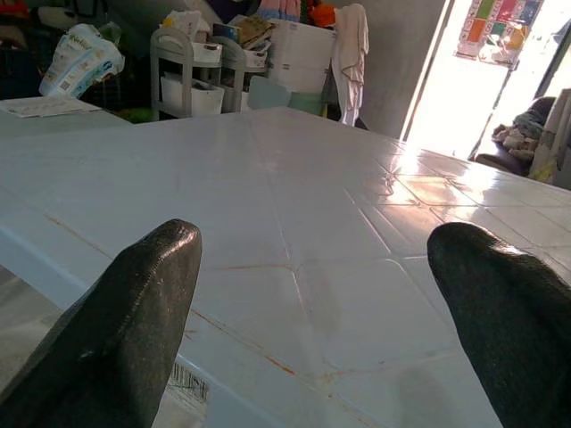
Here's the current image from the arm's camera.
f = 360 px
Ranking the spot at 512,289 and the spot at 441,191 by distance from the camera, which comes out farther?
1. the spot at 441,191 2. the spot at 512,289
1. the spot at 441,191
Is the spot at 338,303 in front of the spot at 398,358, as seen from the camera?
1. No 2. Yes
1. No
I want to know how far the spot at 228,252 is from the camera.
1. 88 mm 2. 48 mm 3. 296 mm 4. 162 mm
3. 296 mm
